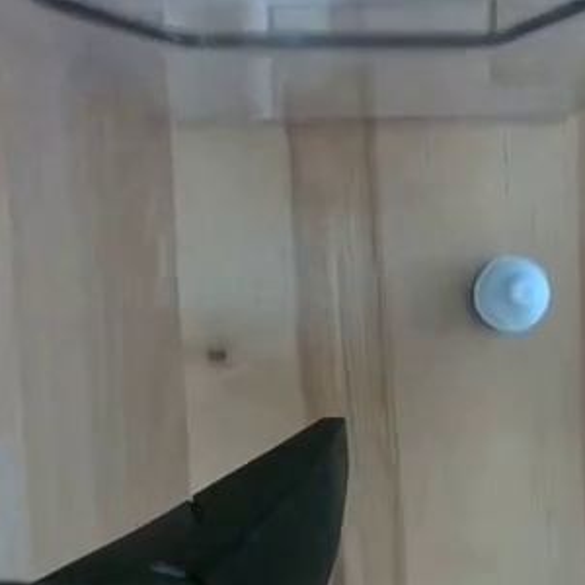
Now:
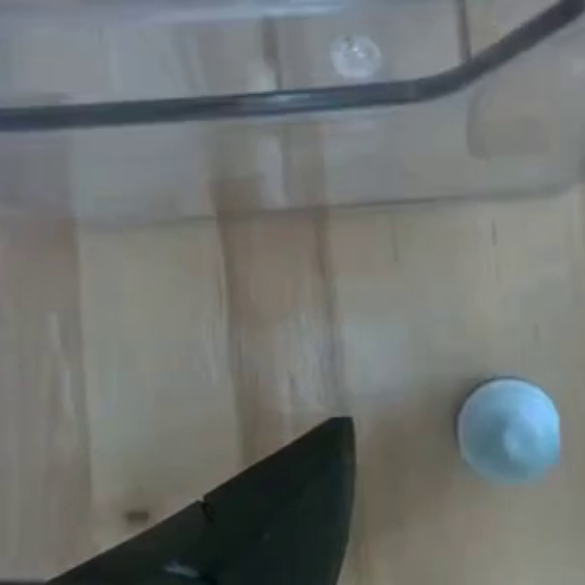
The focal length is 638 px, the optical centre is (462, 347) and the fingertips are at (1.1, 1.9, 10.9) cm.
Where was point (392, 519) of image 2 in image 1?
[414, 367]
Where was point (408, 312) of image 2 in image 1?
[436, 204]
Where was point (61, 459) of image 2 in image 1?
[156, 306]
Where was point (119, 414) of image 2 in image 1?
[205, 274]
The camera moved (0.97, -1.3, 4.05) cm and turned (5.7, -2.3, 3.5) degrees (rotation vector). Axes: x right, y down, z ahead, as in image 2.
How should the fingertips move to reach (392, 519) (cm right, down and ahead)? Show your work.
In image 1: (414, 367)
Lens distortion: small
With the camera's turn undone = (414, 367) rotated by (-5.7, 2.3, -3.5) degrees = (443, 433)
Disparity in y = 433 - 519 = -86 px
Pixels from centre = 433 - 347 = 86 px
Depth = (focal length × move down - pixels from centre × move ahead) / disparity = (638 × (-1.3) - 86 × 4.05) / (-86) = (-829.4 - 348.3) / (-86) = -1177.7 / (-86) = 13.7 cm
Right of the camera = (x - centre x) × depth / focal length = (392 - 462) × 13.7 / 638 = -1.5 cm
Down from the camera = (y - centre y) × depth / focal length = (519 - 347) × 13.7 / 638 = 3.7 cm
From the fingertips = (right, down, depth) - fingertips = (-1.5, 3.7, 13.7) - (1.1, 1.9, 10.9) = (-2.6, 1.8, 2.8) cm
Between the fingers? no
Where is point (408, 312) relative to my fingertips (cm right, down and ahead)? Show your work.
In image 1: (436, 204)
Lens distortion: small
With the camera's turn undone = (436, 204) rotated by (-5.7, 2.3, -3.5) degrees = (455, 271)
Disparity in x = 455 - 408 = 47 px
Pixels from centre = 455 - 462 = -7 px
Depth = (focal length × move right - pixels from centre × move ahead) / disparity = (638 × 0.97 - (-7) × 4.05) / 47 = (618.86 - (-28.35)) / 47 = 647.21 / 47 = 13.8 cm
Right of the camera = (x - centre x) × depth / focal length = (408 - 462) × 13.8 / 638 = -1.2 cm
Down from the camera = (y - centre y) × depth / focal length = (312 - 347) × 13.8 / 638 = -0.8 cm
From the fingertips = (right, down, depth) - fingertips = (-1.2, -0.8, 13.8) - (1.1, 1.9, 10.9) = (-2.3, -2.7, 2.9) cm
Between the fingers? no
